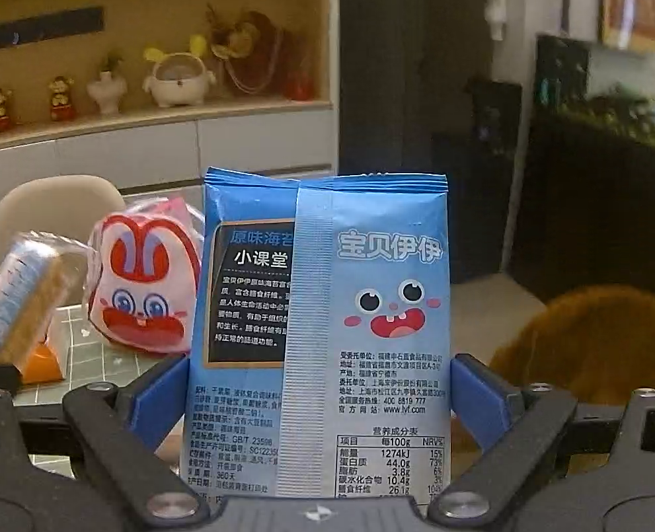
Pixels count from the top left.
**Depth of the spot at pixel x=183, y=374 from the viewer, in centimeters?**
Approx. 12.6 cm

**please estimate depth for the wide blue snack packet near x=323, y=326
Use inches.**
Approx. 5.2 in

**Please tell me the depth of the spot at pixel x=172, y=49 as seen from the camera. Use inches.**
Approx. 57.3 in

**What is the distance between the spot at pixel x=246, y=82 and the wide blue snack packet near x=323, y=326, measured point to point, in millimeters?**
Approx. 1613 mm

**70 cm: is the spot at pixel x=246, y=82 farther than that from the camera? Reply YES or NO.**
YES

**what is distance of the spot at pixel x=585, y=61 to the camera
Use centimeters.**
Approx. 189.6 cm

